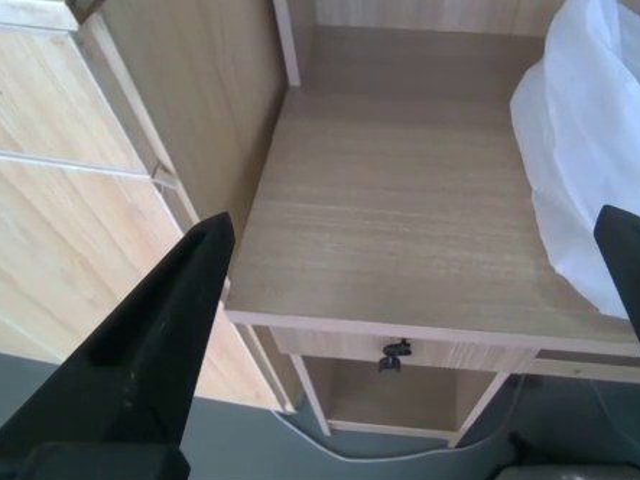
Query: between the surface at column 619, row 234 and the surface at column 412, row 36 which is further from camera
Format: JSON
Result: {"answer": "surface at column 412, row 36"}
Query: Determine the distance from the surface at column 109, row 437 to the surface at column 451, row 422. (in centimetres) Format: JSON
Result: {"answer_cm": 94.4}
Query: Is the camera more than 200 centimeters away from the surface at column 451, row 422? Format: JSON
Result: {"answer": false}
Query: For this image, determine the depth of the surface at column 109, row 437. (in centimetres) Format: JSON
Result: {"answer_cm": 7.4}
Query: Which is the more faraway one, the surface at column 286, row 467 or the surface at column 575, row 301? Format: JSON
Result: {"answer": "surface at column 286, row 467"}
Query: The surface at column 551, row 242 — depth in centimetres? Format: JSON
Result: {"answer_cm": 43.1}
